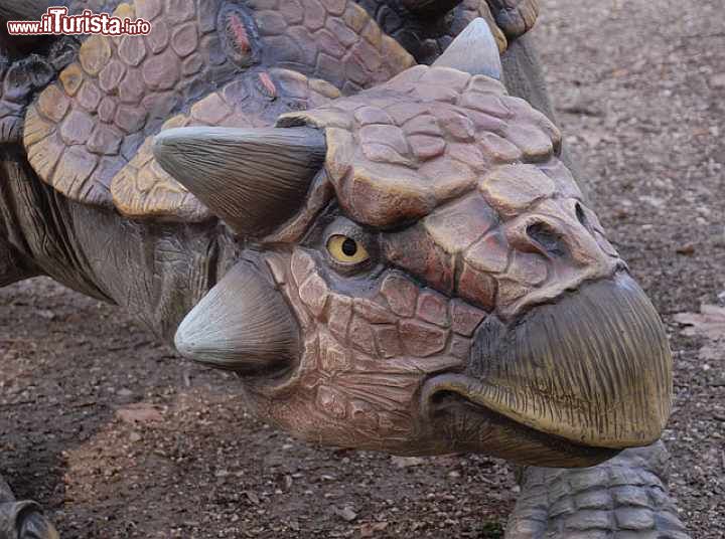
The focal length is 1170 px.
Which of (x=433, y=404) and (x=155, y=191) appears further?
(x=155, y=191)

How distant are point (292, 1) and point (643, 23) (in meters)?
5.62

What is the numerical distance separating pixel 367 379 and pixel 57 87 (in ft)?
3.69

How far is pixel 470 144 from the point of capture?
193cm

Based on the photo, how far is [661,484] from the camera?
2754mm

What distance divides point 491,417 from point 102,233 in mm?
1116

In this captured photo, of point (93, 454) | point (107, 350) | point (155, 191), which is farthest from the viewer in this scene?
point (107, 350)

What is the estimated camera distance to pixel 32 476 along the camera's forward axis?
3359 mm

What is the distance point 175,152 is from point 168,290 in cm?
52

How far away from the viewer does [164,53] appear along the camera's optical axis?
2.45m

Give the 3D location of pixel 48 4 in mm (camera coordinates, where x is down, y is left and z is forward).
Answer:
(-601, 711, 2656)

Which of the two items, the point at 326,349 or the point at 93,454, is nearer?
the point at 326,349

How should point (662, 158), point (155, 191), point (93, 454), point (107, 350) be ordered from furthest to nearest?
point (662, 158)
point (107, 350)
point (93, 454)
point (155, 191)

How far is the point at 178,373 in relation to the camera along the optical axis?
13.1 feet

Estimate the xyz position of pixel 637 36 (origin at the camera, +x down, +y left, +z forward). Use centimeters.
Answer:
(-147, -173, 738)

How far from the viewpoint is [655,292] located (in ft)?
14.1

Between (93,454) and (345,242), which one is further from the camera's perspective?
(93,454)

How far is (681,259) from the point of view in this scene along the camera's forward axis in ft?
14.9

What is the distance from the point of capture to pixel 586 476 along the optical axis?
2732 millimetres

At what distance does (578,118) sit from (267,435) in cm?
333

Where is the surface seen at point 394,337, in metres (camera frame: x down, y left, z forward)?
(0.11, -0.05, 1.91)

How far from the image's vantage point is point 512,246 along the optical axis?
1.82 m

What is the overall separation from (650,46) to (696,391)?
4.01m
